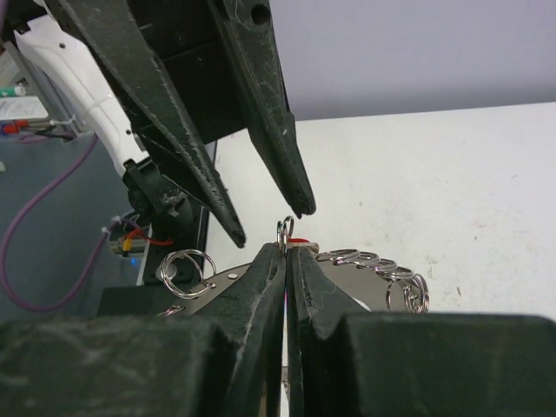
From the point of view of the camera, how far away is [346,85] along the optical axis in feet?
2.459

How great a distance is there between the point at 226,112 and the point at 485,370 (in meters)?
0.180

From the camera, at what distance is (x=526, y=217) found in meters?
0.563

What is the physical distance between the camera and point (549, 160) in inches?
25.15

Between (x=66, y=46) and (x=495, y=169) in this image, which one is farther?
(x=495, y=169)

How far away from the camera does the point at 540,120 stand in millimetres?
710

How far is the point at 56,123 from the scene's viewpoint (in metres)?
0.763

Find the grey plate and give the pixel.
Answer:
(363,291)

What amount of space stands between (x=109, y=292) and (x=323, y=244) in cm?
30.9

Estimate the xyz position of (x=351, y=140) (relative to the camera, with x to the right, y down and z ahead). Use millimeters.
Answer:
(139, -129, 709)

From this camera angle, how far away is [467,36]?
2.212 ft

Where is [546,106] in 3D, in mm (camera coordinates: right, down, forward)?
(548, -208, 738)

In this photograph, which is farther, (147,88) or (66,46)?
(66,46)

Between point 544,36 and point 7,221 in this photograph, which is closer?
point 7,221

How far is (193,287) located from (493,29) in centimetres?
68.5

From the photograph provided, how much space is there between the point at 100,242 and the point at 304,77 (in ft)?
1.544

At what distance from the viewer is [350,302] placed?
0.088m

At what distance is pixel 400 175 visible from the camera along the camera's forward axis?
2.101 feet
